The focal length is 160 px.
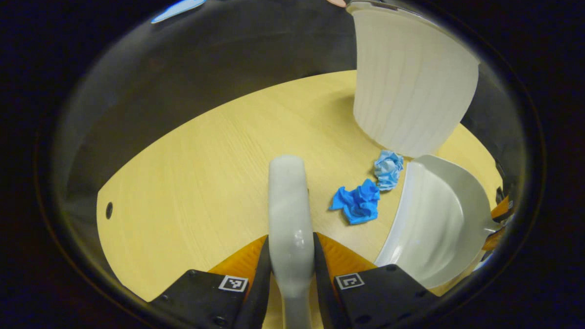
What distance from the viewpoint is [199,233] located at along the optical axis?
0.484 ft

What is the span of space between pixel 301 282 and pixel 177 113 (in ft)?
1.307

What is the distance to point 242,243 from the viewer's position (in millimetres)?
144

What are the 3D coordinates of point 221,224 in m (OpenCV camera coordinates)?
(-0.082, 0.079, 0.156)

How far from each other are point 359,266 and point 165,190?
0.866 feet

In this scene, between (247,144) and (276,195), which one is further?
(247,144)

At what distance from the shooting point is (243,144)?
224 mm

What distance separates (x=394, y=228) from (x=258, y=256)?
0.500 ft

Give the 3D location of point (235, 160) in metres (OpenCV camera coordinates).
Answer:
(-0.078, -0.007, 0.207)

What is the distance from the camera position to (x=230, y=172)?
19.6 cm

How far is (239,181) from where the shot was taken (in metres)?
0.188

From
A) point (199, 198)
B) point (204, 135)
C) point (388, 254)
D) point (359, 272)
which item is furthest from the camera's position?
point (204, 135)

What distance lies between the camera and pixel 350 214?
0.485ft

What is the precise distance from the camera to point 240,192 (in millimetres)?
179

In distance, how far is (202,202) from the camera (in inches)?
6.79

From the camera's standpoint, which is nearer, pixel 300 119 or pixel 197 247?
pixel 197 247

